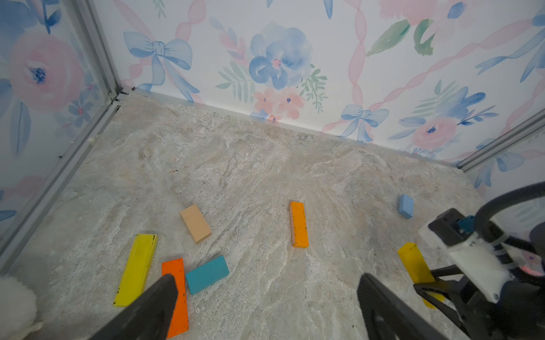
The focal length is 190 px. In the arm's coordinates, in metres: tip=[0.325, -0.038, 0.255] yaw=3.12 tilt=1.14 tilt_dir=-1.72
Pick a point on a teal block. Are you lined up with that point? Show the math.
Teal block: pixel (201, 278)
Spot straight below the gripper: (223, 312)
Error right in the picture ≈ -0.039 m
Error up in the picture ≈ 0.039 m
Picture right, in the arm's axes = (cos(yaw), sin(yaw)) = (cos(3.12), sin(3.12)) = (-1.000, 0.022)
Picture up, in the arm's axes = (-sin(yaw), cos(yaw)) = (-0.022, -1.000)
Move = error right * picture right + error up * picture up = -0.039 * (-1.000, 0.022) + 0.039 * (-0.022, -1.000) = (0.038, -0.040) m
Goal = tip + move = (0.325, -0.038) + (0.038, -0.040) = (0.363, -0.078) m
Distance to move = sqrt(0.038^2 + (-0.040)^2) = 0.055 m
Lined up (within 0.02 m)? 0.055 >= 0.02, so no
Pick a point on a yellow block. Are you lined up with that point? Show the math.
Yellow block: pixel (138, 262)
Spot straight below the gripper: (223, 312)
Error right in the picture ≈ -0.129 m
Error up in the picture ≈ 0.053 m
Picture right, in the arm's axes = (cos(yaw), sin(yaw)) = (cos(3.12), sin(3.12)) = (-1.000, 0.022)
Picture up, in the arm's axes = (-sin(yaw), cos(yaw)) = (-0.022, -1.000)
Move = error right * picture right + error up * picture up = -0.129 * (-1.000, 0.022) + 0.053 * (-0.022, -1.000) = (0.128, -0.056) m
Goal = tip + move = (0.325, -0.038) + (0.128, -0.056) = (0.453, -0.094) m
Distance to move = sqrt(0.128^2 + (-0.056)^2) = 0.140 m
Lined up (within 0.02 m)? 0.140 >= 0.02, so no
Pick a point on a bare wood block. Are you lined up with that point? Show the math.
Bare wood block: pixel (192, 215)
Spot straight below the gripper: (223, 312)
Error right in the picture ≈ -0.074 m
Error up in the picture ≈ 0.128 m
Picture right, in the arm's axes = (cos(yaw), sin(yaw)) = (cos(3.12), sin(3.12)) = (-1.000, 0.022)
Picture up, in the arm's axes = (-sin(yaw), cos(yaw)) = (-0.022, -1.000)
Move = error right * picture right + error up * picture up = -0.074 * (-1.000, 0.022) + 0.128 * (-0.022, -1.000) = (0.071, -0.130) m
Goal = tip + move = (0.325, -0.038) + (0.071, -0.130) = (0.396, -0.168) m
Distance to move = sqrt(0.071^2 + (-0.130)^2) = 0.148 m
Lined up (within 0.02 m)? 0.148 >= 0.02, so no
